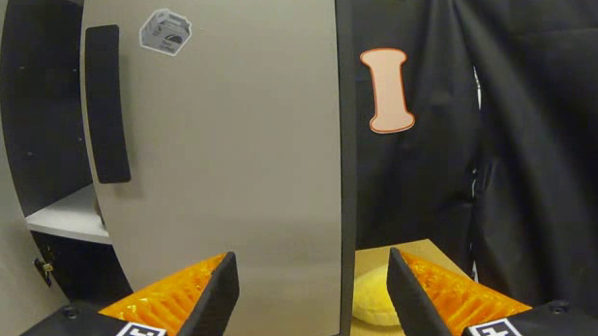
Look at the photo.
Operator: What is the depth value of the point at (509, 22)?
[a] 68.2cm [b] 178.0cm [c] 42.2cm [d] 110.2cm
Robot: a
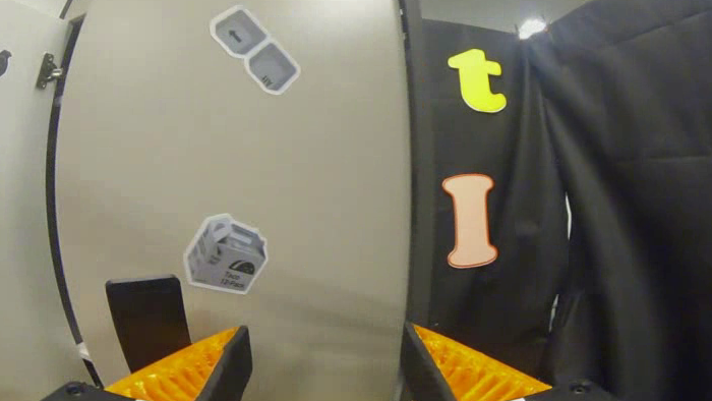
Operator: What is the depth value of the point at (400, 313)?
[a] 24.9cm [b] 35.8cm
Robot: a
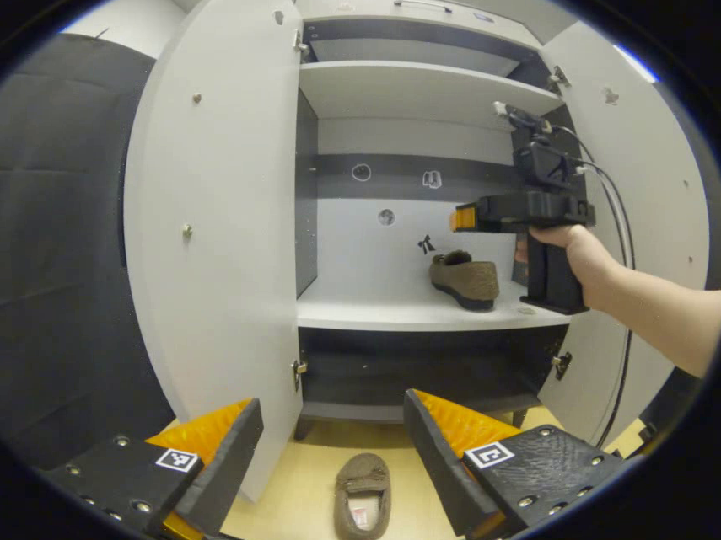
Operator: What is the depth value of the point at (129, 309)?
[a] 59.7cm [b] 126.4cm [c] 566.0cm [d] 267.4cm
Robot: a
